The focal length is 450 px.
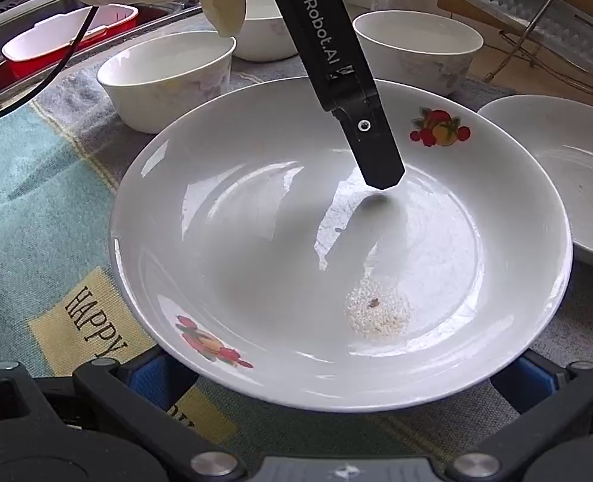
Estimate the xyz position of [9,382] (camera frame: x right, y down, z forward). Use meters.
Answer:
(-0.063, 0.030, 0.078)

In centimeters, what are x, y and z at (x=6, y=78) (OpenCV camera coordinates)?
(-41.3, -21.8, 49.4)

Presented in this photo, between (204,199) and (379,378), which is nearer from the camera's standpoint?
(379,378)

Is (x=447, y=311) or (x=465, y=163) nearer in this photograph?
(x=447, y=311)

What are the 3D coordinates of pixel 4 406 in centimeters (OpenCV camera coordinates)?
(-6.3, 3.5, 7.5)

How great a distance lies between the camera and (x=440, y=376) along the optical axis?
111 mm

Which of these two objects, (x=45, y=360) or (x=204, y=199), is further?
(x=45, y=360)

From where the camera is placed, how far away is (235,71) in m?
0.39

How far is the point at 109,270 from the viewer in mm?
231

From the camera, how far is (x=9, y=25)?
2.468 ft

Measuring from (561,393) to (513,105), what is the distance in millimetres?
279

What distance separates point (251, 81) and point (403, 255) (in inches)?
10.33

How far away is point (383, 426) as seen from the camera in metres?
0.17

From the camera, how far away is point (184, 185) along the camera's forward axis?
6.53 inches

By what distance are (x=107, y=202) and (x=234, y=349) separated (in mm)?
186

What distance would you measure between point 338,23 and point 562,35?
1.019ft

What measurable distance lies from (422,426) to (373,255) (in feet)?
0.24

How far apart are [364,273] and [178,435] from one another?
0.10m

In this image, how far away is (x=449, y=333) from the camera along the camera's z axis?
5.36 inches

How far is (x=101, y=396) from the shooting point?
7.7cm

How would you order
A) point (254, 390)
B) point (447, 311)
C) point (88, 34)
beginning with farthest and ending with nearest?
point (88, 34)
point (447, 311)
point (254, 390)

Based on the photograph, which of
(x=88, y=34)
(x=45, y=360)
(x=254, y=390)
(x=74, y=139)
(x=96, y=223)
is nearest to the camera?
(x=254, y=390)

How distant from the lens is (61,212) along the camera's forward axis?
0.27 meters
